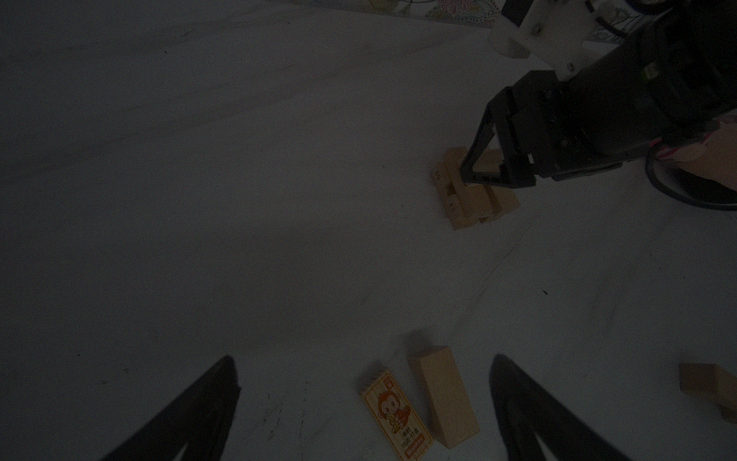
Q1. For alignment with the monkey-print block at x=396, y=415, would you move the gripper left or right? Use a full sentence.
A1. Horizontally, the monkey-print block at x=396, y=415 is offset from the gripper to the right.

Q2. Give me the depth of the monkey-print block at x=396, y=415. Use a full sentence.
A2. From the lens, the monkey-print block at x=396, y=415 is about 20.1 centimeters away.

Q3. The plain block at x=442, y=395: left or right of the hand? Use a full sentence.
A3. The plain block at x=442, y=395 lies to the gripper's right.

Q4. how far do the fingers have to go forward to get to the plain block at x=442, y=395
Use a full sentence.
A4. Along where the gripper points, the separation between its tips and the plain block at x=442, y=395 is 6.2 centimeters.

